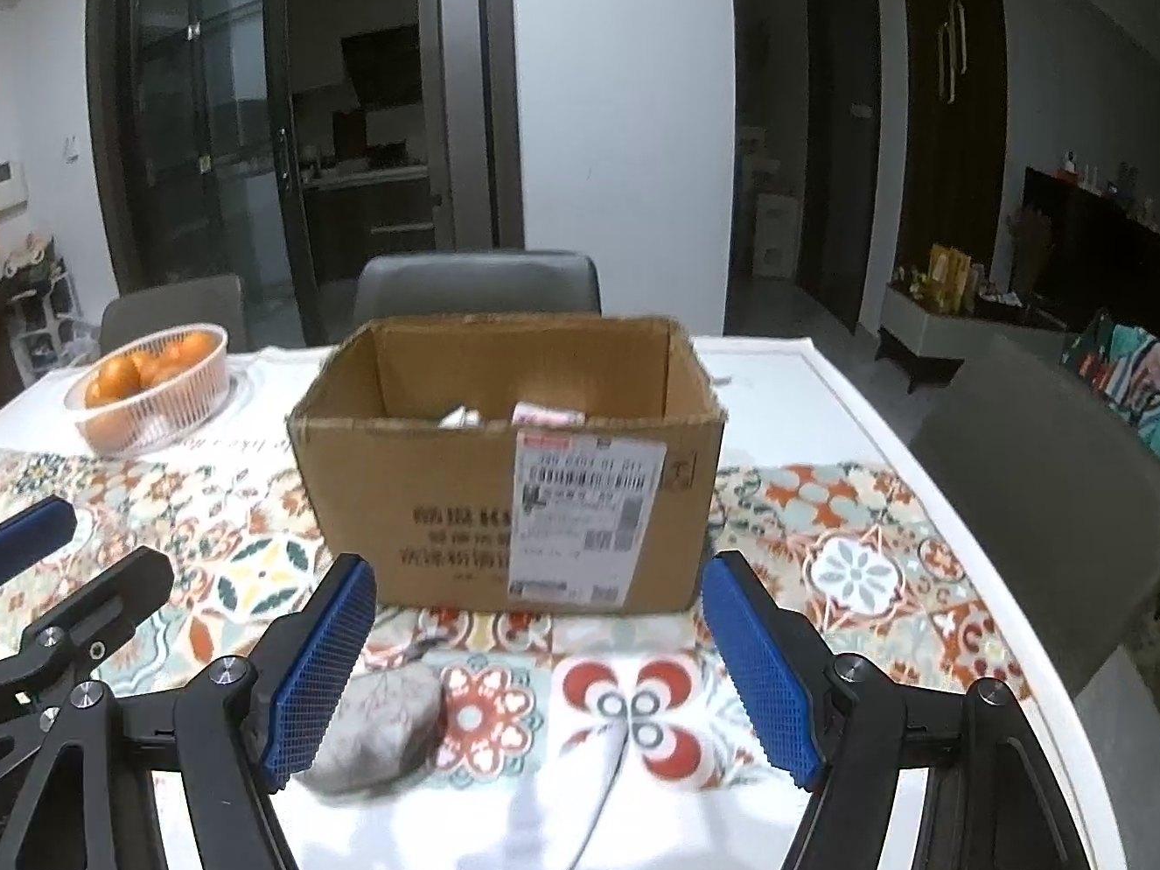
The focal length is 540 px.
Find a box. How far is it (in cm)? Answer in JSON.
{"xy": [513, 477], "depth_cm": 27.3}
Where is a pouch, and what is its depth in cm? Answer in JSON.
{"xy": [381, 731], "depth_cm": 22.9}
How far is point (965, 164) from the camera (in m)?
1.744
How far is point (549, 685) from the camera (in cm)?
29.0
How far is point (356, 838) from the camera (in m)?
0.202
